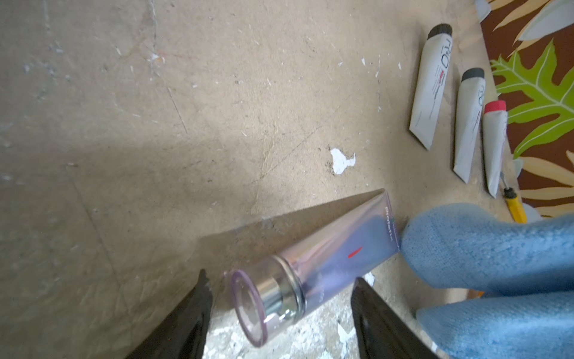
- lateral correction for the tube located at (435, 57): right
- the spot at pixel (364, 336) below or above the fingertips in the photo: below
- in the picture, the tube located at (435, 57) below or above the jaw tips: above
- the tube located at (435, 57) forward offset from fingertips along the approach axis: 22.6 centimetres
